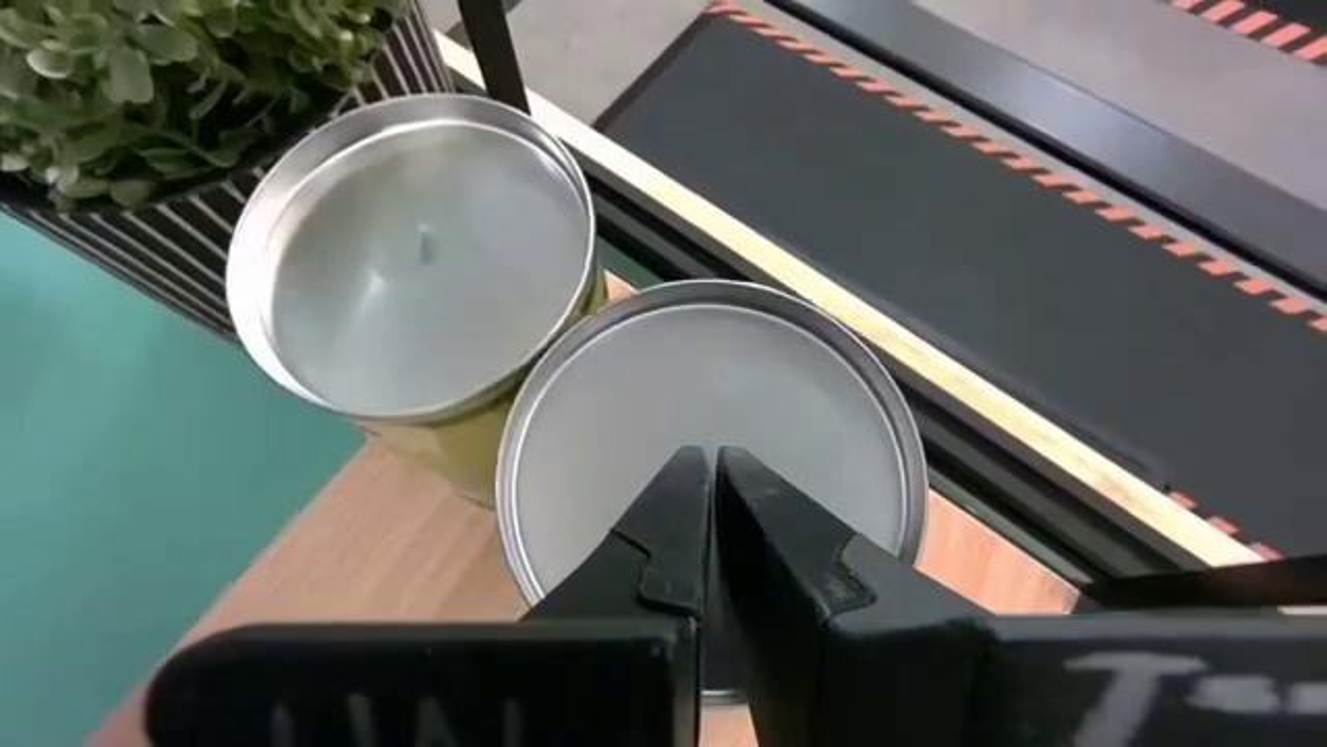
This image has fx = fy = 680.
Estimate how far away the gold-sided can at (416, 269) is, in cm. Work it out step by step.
Physical size: about 6.4 cm
Endpoints: (335, 412), (509, 108)
Apparent size = sqrt((509 - 335)^2 + (412 - 108)^2) = 350 px
Depth = focal length * physical size / apparent size = 680 * 6.4 / 350 = 12.4 cm
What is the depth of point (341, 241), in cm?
12.1
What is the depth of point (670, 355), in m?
0.119
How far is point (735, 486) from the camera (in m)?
0.090
